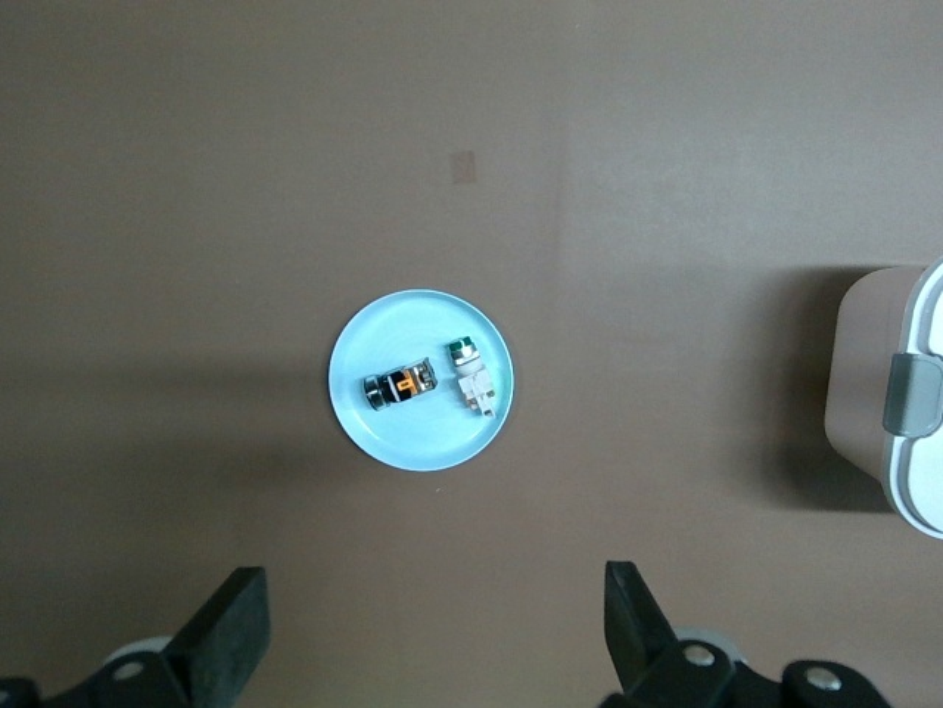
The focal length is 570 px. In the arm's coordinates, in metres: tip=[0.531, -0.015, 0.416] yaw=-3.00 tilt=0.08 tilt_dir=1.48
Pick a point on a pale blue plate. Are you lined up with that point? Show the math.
Pale blue plate: at (423, 434)
Going straight down, the gripper lands at: (473, 357)
Error right in the image ≈ -0.054 m
Error up in the image ≈ -0.083 m
Image right, in the arm's axes = (cos(yaw), sin(yaw)) = (cos(-3.00), sin(-3.00)) = (-0.990, -0.141)
Image up, in the arm's axes = (-sin(yaw), cos(yaw)) = (0.141, -0.990)
Move = error right × image right + error up × image up = -0.054 × (-0.990, -0.141) + (-0.083) × (0.141, -0.990) = (0.042, 0.090) m
New position = tip + move = (0.531, -0.015) + (0.042, 0.090) = (0.573, 0.075) m
Length of the move = √(0.042² + 0.090²) = 0.099 m
Lined up (within 0.02 m)? 0.099 ≥ 0.02, so no
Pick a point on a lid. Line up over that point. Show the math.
Lid: at (915, 384)
Going straight down, the gripper lands at: (473, 357)
Error right in the image ≈ 0.339 m
Error up in the image ≈ -0.006 m
Image right, in the arm's axes = (cos(yaw), sin(yaw)) = (cos(-3.00), sin(-3.00)) = (-0.990, -0.141)
Image up, in the arm's axes = (-sin(yaw), cos(yaw)) = (0.141, -0.990)
Move = error right × image right + error up × image up = 0.339 × (-0.990, -0.141) + (-0.006) × (0.141, -0.990) = (-0.336, -0.042) m
New position = tip + move = (0.531, -0.015) + (-0.336, -0.042) = (0.195, -0.057) m
Length of the move = √((-0.336)² + (-0.042)²) = 0.339 m
Already lined up (within 0.02 m)? 0.339 ≥ 0.02, so no
